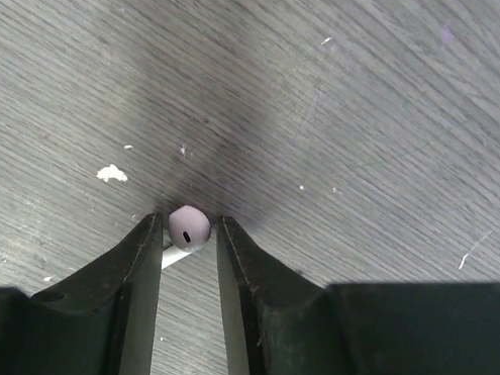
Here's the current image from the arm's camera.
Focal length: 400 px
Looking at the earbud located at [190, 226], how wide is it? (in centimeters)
1.6 cm
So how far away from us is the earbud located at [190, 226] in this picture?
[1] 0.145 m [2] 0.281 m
[1]
